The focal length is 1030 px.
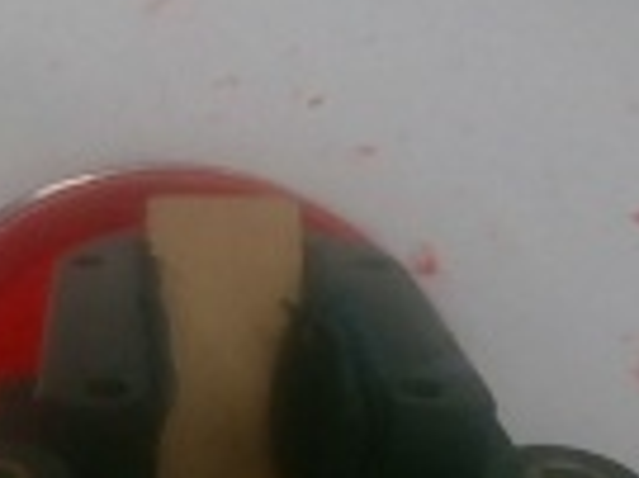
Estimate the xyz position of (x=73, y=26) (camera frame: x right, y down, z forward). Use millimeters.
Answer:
(-40, -35, 164)

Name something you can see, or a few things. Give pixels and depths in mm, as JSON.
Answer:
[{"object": "tan wooden block", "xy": [224, 376], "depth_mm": 100}]

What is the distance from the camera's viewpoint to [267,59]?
6.75 inches

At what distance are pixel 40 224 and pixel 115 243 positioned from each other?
31 millimetres

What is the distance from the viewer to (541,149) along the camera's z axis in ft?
0.58

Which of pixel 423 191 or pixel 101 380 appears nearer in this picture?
pixel 101 380

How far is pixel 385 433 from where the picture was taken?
0.08 m

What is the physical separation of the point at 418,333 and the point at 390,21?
0.10m

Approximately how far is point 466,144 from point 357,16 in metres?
0.03

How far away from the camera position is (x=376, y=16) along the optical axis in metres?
0.18

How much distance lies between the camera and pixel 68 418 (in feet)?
0.25

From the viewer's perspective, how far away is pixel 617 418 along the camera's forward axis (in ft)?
0.53

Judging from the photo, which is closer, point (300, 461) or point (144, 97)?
point (300, 461)

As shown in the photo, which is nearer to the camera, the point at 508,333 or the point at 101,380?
the point at 101,380

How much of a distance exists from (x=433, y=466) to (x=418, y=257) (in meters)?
0.09

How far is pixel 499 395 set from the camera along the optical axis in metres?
0.16

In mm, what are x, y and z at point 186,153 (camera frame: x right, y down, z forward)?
(-21, -13, 160)

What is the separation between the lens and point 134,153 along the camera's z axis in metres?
0.16
